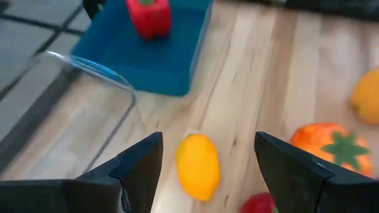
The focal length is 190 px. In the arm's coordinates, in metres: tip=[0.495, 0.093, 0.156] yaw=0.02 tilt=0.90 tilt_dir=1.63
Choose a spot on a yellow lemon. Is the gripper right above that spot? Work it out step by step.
Yellow lemon: pixel (198, 165)
Going straight down, the gripper lands at: (206, 181)
Offset right in the image ≈ -0.008 m
Offset up in the image ≈ 0.015 m
Image right, in the arm's axes = (cos(yaw), sin(yaw)) = (cos(0.02), sin(0.02)) = (1.000, 0.020)
Image up, in the arm's axes = (-sin(yaw), cos(yaw)) = (-0.020, 1.000)
Move = offset right × image right + offset up × image up = -0.008 × (1.000, 0.020) + 0.015 × (-0.020, 1.000) = (-0.008, 0.015) m
Target = tip + move = (0.495, 0.093) + (-0.008, 0.015) = (0.487, 0.108) m
Length of the move = √((-0.008)² + 0.015²) = 0.017 m
Lined up (within 0.02 m)? 0.017 < 0.02, so yes
